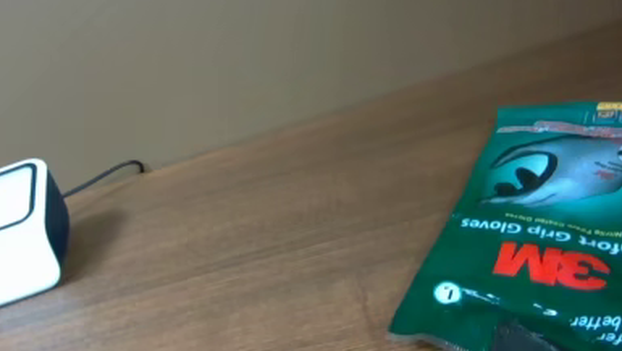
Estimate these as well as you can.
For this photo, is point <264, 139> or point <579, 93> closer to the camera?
Point <579, 93> sits closer.
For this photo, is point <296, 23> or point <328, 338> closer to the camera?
Point <328, 338> sits closer.
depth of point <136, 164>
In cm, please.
61.7 centimeters.
